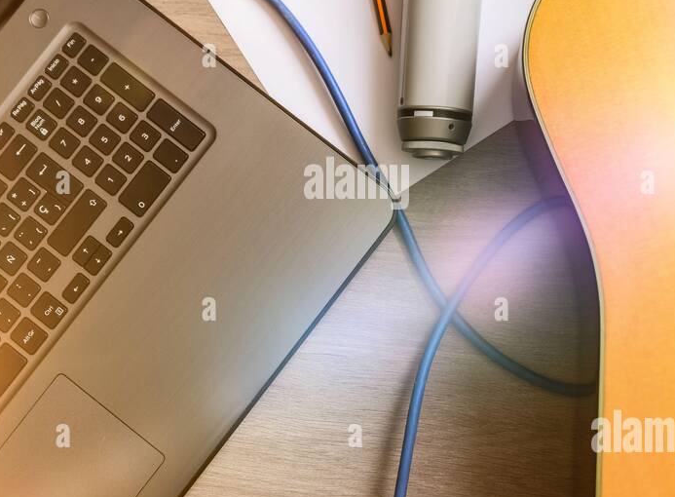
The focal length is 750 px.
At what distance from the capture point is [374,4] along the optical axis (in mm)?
649

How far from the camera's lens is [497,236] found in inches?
24.5

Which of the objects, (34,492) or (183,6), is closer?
(34,492)

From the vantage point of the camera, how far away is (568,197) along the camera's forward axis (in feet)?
1.79

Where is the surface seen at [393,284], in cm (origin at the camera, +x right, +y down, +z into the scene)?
(5, 3, 64)

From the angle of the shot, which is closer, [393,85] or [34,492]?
[34,492]

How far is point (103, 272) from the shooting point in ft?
1.81

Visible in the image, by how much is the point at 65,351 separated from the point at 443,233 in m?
0.31

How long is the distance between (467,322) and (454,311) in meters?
0.02

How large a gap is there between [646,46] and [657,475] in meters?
0.31

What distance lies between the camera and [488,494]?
24.4 inches

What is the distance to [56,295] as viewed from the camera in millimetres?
549

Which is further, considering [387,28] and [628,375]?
[387,28]

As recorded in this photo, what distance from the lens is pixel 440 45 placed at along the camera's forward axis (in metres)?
0.60

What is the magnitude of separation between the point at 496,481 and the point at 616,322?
0.59 feet

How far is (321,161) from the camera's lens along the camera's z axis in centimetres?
56

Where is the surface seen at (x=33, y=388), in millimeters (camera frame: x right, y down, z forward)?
(-218, 100, 546)

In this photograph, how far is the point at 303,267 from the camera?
56 cm

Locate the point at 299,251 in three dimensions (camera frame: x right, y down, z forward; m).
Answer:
(-0.03, 0.00, 0.56)

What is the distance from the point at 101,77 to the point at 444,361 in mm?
354

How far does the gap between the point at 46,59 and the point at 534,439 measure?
490mm
